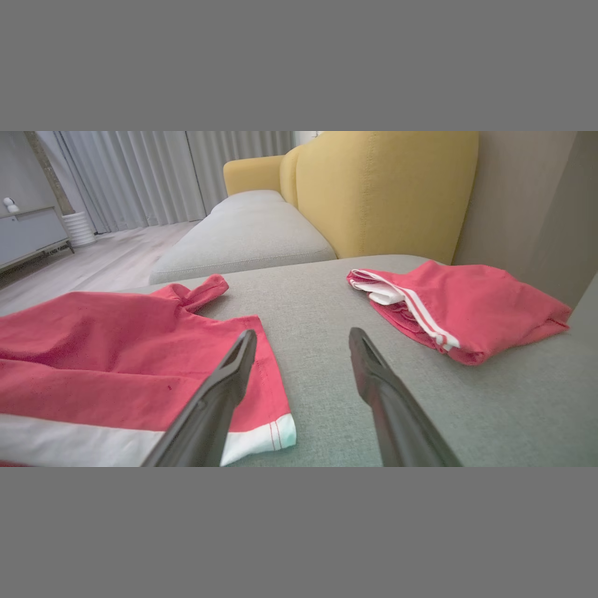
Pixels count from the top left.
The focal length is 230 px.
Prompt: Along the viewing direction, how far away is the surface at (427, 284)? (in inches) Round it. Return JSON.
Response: {"estimate_in": 11}

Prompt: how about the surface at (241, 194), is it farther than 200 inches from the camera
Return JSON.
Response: {"estimate": false}

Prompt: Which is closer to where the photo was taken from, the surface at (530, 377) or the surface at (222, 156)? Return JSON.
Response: {"estimate": "surface at (530, 377)"}

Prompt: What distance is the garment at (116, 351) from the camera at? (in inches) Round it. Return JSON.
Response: {"estimate_in": 9}

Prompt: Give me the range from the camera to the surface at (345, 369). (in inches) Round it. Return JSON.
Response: {"estimate_in": 9}

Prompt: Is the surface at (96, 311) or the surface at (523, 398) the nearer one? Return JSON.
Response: {"estimate": "surface at (523, 398)"}

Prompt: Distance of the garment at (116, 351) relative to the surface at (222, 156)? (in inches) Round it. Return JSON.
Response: {"estimate_in": 153}

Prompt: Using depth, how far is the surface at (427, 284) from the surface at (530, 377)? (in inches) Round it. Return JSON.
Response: {"estimate_in": 5}

